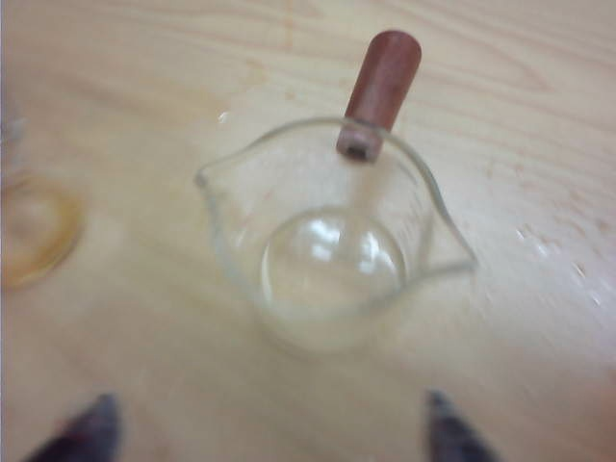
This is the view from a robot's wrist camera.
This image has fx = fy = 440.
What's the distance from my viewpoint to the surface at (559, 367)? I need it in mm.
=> 147 millimetres
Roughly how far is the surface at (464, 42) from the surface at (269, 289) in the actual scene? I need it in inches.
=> 5.7 inches
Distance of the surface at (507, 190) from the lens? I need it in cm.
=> 17.3 centimetres
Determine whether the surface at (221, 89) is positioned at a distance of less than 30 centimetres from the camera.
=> yes
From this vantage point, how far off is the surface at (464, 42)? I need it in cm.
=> 20.4 centimetres
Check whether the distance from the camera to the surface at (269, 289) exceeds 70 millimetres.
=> yes
